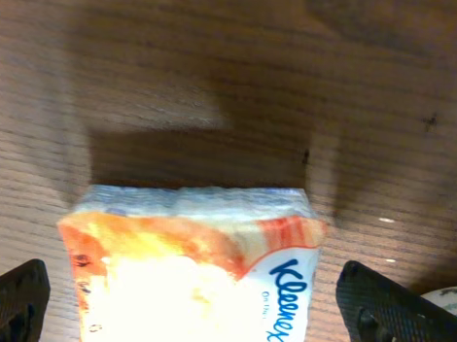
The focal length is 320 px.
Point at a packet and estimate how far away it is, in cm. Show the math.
Position in the image: (194, 257)
Endpoints: (71, 263), (316, 263)
Apparent span = 316 - 71 = 245 px
Real span ≈ 6.7 cm
Depth = focal length × real span / apparent span = 320 × 6.7 / 245 = 8.8 cm
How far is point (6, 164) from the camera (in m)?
0.11
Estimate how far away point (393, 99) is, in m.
0.09
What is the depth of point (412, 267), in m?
0.11
